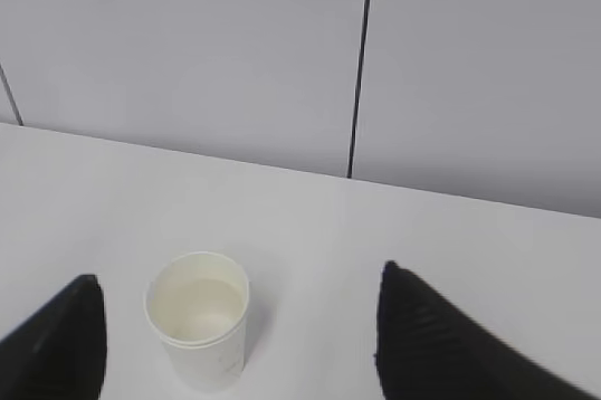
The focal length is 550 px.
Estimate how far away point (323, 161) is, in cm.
59.9
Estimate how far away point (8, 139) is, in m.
0.665
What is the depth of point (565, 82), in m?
0.464
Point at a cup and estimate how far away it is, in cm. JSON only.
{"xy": [197, 298], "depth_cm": 42.5}
